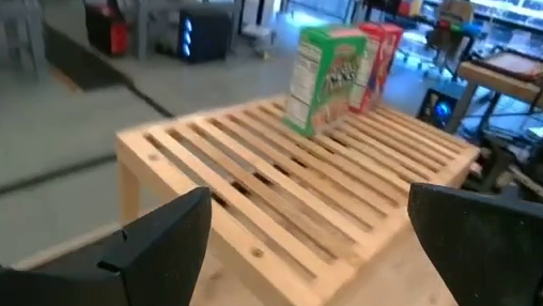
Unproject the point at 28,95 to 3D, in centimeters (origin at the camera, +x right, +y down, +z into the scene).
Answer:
(-133.2, -31.4, 188.5)

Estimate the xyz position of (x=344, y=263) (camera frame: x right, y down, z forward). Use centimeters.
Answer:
(5.5, 8.3, 26.2)

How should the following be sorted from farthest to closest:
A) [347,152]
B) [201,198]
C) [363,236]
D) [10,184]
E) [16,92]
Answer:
[16,92], [10,184], [347,152], [363,236], [201,198]

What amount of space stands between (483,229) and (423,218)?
2.5 cm

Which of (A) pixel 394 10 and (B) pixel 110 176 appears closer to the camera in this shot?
(B) pixel 110 176

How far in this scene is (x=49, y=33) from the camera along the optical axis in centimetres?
265.9

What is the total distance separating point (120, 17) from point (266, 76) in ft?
3.71

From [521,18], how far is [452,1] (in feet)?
2.05

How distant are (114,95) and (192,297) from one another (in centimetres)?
191.6

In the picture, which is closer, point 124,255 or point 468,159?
point 124,255

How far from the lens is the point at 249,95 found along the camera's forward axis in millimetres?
2314

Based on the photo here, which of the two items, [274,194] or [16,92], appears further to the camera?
[16,92]

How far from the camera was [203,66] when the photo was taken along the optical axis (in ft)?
8.77

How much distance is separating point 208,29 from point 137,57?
585mm

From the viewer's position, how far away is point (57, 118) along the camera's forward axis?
1749 mm

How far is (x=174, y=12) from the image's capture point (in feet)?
9.42

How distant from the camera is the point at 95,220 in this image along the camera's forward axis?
1.20 m

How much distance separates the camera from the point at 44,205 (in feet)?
4.06

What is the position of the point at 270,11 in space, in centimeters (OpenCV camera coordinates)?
(-0.6, -145.4, 349.0)

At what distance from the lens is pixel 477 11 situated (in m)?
3.01

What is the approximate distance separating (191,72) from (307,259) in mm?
2466

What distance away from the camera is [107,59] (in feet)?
8.16

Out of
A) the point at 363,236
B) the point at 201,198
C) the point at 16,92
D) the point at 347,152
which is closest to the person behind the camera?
the point at 201,198
